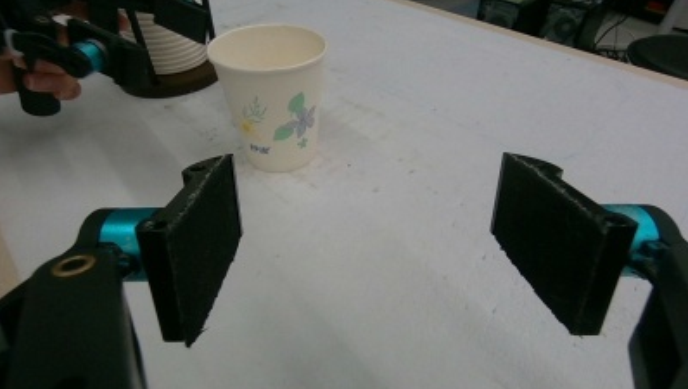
For the spot at (559, 113) and the spot at (616, 25), whose distance to the camera is larger? the spot at (616, 25)
For this image, determine the depth of the spot at (263, 14). 50.2 cm
How much distance lies between the spot at (559, 113) and the spot at (128, 196), point to point? 34.6 cm
Depth estimate for the spot at (128, 196), please. 24.9 cm
